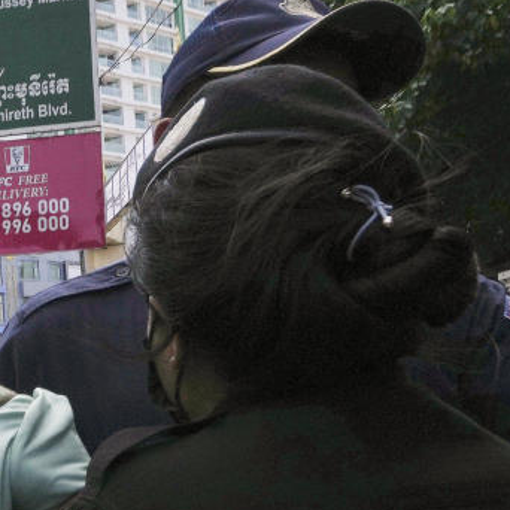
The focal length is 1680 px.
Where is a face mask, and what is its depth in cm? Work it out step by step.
Position in the image: (155, 378)
Edges: (146, 306), (176, 422)
Size in pixels = sqrt((176 - 146)^2 + (422 - 306)^2) = 120 px
Physical size: about 10.9 cm
Distance = focal length * physical size / size in pixels = 1680 * 10.9 / 120 = 152.6 cm
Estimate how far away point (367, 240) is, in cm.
138.0
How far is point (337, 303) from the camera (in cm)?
136.6
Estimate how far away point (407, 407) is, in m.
1.42
